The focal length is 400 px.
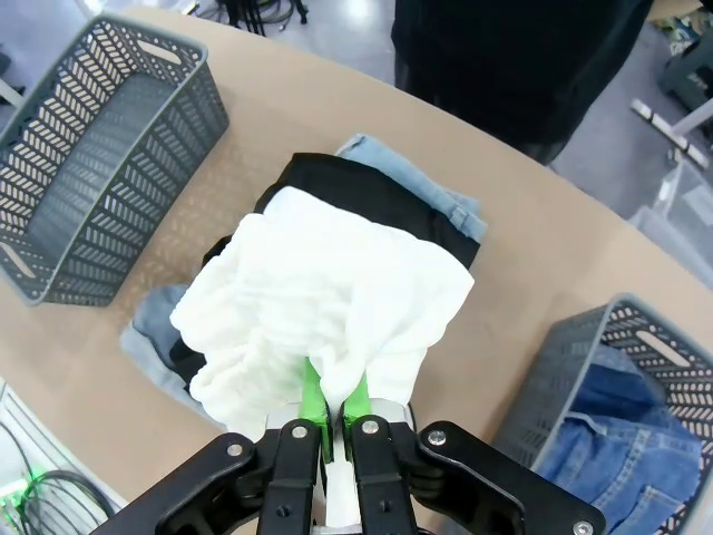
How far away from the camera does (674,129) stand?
1.361 meters

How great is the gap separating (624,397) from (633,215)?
1335 mm

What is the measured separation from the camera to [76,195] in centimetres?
43.7

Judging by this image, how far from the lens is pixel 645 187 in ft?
4.508

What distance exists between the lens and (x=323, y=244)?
154mm

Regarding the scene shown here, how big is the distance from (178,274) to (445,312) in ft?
1.175

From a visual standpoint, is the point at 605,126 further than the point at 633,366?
Yes

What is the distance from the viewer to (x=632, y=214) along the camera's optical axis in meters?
1.350

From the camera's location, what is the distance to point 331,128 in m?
0.448

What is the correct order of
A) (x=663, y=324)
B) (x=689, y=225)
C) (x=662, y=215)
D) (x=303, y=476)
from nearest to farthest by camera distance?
(x=303, y=476) → (x=663, y=324) → (x=662, y=215) → (x=689, y=225)

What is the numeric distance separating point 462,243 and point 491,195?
4.68 inches

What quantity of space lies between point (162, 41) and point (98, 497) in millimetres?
670

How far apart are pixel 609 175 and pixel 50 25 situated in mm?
2958

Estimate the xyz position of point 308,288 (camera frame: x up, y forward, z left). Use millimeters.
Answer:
(-4, 149, 18)

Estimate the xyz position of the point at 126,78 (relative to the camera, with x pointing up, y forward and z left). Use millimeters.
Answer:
(284, 464, 328)

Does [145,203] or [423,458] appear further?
[145,203]

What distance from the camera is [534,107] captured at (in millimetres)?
492

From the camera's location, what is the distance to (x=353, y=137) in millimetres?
404

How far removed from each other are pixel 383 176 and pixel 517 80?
27.0 centimetres

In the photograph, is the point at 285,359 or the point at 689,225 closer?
the point at 285,359

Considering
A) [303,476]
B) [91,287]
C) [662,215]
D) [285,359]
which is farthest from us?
[662,215]

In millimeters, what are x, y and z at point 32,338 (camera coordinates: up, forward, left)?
(-81, 410, 428)

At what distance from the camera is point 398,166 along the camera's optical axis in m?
0.373
